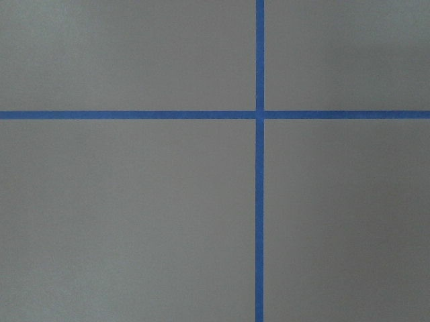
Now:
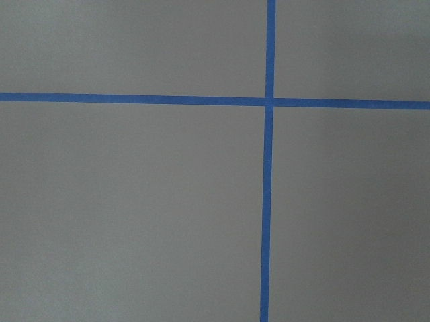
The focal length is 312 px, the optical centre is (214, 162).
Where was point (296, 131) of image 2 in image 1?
[287, 142]
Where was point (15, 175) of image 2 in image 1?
[15, 191]
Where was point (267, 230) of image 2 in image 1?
[261, 240]
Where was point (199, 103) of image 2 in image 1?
[192, 117]
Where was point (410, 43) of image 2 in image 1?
[396, 54]
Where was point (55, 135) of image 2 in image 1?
[52, 152]
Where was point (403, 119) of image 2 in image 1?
[392, 128]
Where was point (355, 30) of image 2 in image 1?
[342, 43]
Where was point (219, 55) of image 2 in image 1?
[210, 70]
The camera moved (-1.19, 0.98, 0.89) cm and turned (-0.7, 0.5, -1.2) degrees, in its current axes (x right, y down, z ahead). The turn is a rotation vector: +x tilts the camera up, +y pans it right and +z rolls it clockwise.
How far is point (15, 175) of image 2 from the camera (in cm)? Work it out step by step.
In image 1: (15, 191)
Lens distortion: small
With the camera's turn undone = (15, 191) rotated by (0.7, -0.5, 1.2) degrees = (11, 183)
Disparity in y = 183 - 175 = 8 px, too small to triangulate
Depth by eye: about 37.5 cm
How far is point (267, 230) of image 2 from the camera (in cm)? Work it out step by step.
In image 1: (261, 240)
Lens distortion: small
With the camera's turn undone = (261, 240) rotated by (0.7, -0.5, 1.2) degrees = (256, 237)
Disparity in x = 256 - 267 = -11 px
Pixels from centre = 256 - 214 = 42 px
Depth = (focal length * move right - pixels from centre * move ahead) / disparity = (312 * (-1.19) - 42 * 0.89) / (-11) = (-371.28 - 37.38) / (-11) = -408.66 / (-11) = 37.2 cm
